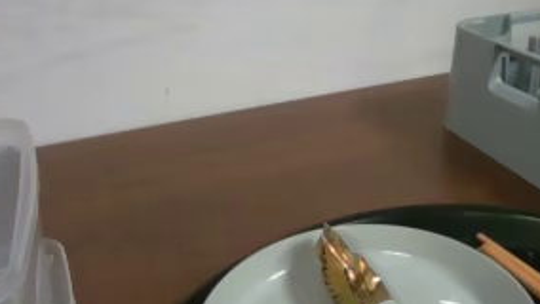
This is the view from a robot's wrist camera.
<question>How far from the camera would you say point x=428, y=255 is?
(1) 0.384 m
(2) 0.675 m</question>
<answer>(1) 0.384 m</answer>
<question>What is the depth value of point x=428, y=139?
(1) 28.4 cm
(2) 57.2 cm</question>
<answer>(2) 57.2 cm</answer>
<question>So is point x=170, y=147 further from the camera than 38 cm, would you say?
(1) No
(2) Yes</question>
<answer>(2) Yes</answer>
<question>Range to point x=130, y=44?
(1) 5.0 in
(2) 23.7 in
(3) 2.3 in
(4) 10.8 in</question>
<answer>(2) 23.7 in</answer>
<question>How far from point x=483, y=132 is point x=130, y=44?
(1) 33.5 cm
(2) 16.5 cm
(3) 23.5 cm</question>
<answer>(1) 33.5 cm</answer>
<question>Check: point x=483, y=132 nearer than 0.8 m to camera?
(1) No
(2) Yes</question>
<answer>(2) Yes</answer>
